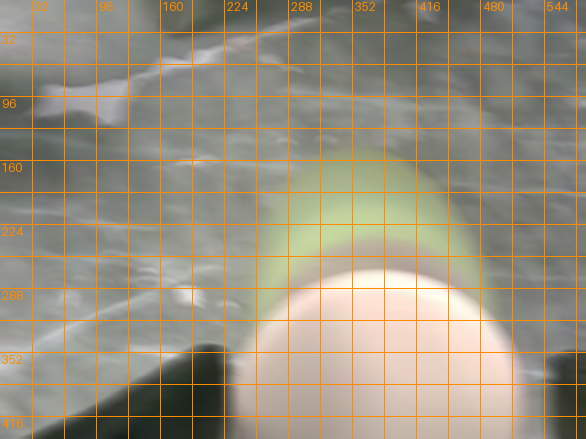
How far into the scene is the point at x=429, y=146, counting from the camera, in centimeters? 29.5 centimetres
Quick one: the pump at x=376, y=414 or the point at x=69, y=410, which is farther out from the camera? The point at x=69, y=410
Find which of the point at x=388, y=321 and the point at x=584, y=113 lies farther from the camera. The point at x=584, y=113
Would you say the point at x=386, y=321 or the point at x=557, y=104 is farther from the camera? The point at x=557, y=104
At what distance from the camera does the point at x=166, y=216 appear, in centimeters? 30.8 centimetres
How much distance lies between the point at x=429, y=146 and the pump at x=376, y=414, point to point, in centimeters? 18.9 centimetres
